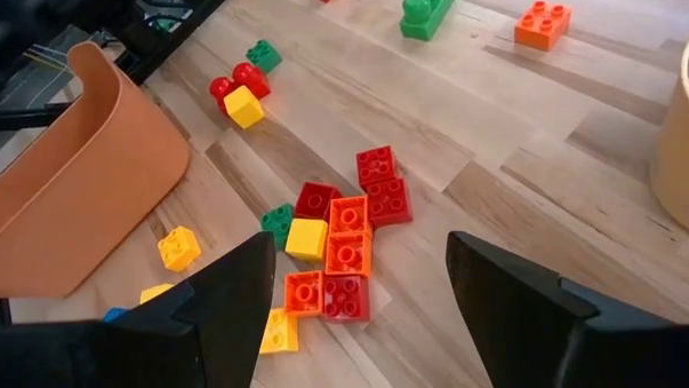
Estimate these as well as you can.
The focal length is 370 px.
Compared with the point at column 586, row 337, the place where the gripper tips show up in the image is higher.
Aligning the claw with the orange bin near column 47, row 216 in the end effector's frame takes 275 mm left and 95 mm down.
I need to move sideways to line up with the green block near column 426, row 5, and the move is 82 mm right.
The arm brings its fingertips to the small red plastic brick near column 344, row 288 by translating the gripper 0 mm left, 120 mm down and 141 mm forward.
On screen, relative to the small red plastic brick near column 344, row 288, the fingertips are higher.
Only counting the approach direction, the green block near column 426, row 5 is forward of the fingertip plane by 299 mm.
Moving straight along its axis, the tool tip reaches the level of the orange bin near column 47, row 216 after 212 mm.
